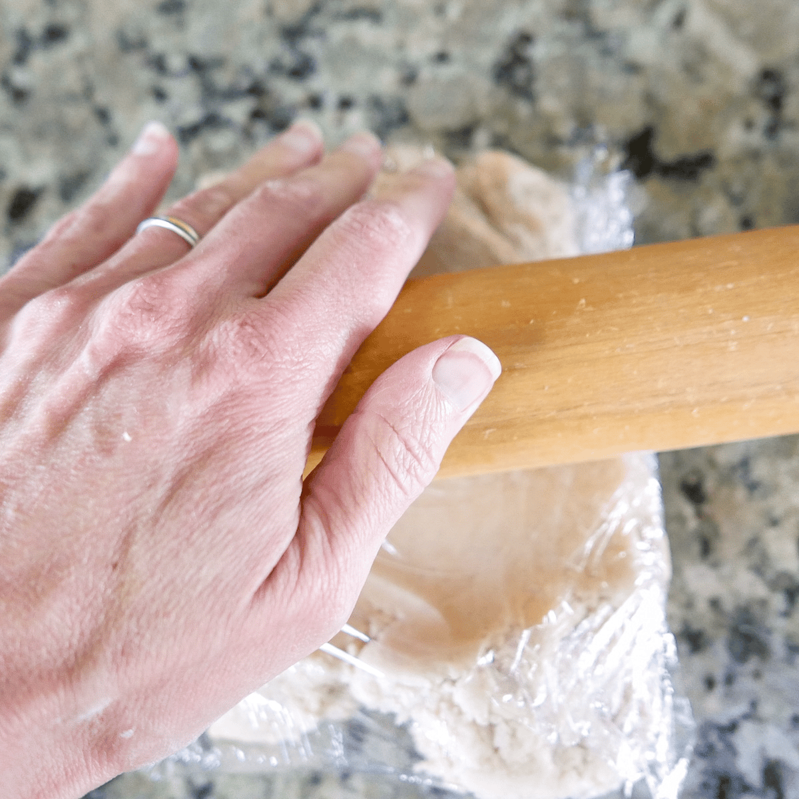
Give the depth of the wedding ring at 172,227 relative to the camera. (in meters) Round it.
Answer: 0.28 m.
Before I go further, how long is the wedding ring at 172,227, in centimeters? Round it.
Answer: 2 cm.
